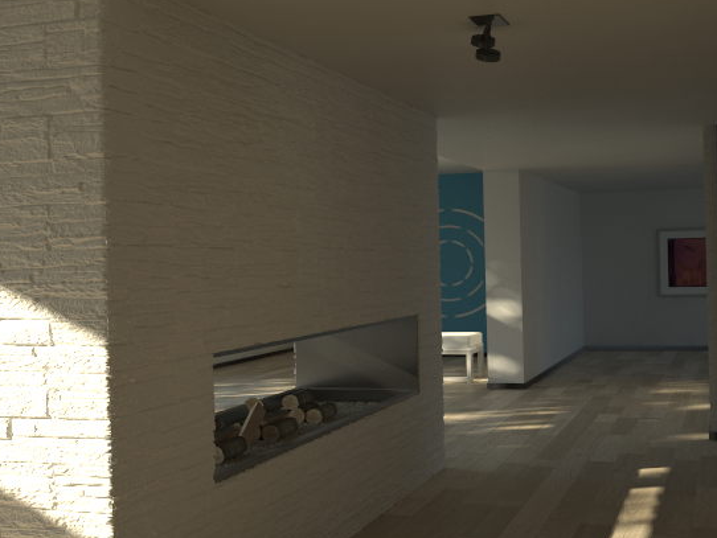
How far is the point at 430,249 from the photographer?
6389 mm

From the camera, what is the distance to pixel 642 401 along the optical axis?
9461 millimetres

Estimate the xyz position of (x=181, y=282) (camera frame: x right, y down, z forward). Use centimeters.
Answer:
(-52, 4, 345)

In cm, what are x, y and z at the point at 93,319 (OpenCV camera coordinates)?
(-69, 13, 304)

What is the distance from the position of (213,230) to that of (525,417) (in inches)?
212

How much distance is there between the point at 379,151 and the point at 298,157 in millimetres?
1100

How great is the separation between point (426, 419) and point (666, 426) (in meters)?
2.52

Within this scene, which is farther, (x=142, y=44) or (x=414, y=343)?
(x=414, y=343)

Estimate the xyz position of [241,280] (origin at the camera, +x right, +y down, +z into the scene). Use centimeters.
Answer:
(-39, 4, 388)

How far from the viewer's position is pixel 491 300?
415 inches

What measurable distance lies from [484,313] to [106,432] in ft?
36.8

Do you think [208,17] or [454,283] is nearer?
[208,17]

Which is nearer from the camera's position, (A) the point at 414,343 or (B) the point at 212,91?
(B) the point at 212,91

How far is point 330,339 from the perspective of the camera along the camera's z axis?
6249 mm

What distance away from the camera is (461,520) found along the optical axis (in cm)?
525

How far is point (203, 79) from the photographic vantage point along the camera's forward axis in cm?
361

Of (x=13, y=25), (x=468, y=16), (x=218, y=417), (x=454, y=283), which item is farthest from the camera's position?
(x=454, y=283)

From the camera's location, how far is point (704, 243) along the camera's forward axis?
1434 cm

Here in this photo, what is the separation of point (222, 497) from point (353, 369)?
257cm

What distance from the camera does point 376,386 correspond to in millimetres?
6175

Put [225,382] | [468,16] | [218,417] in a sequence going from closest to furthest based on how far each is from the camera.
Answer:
[468,16], [218,417], [225,382]

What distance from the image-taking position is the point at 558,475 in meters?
6.30

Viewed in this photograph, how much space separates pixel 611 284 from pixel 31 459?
1225cm
